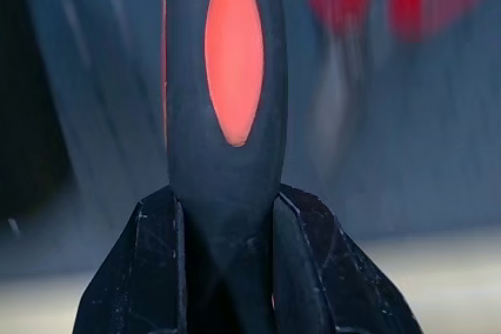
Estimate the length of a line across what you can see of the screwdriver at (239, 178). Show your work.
True span ≈ 2.0 cm
Edge pixels: (170, 180), (281, 177)
Span in the image = sqrt((281 - 170)^2 + (180 - 177)^2) = 111 px
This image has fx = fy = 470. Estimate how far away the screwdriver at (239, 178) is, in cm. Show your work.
Depth = focal length * true span / span in the image = 470 * 2.0 / 111 = 8.5 cm
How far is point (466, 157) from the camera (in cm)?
29.7
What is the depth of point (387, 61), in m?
0.258
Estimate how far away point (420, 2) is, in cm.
23.6
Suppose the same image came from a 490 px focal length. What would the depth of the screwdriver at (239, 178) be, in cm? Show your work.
Depth = focal length * true span / span in the image = 490 * 2.0 / 111 = 8.8 cm
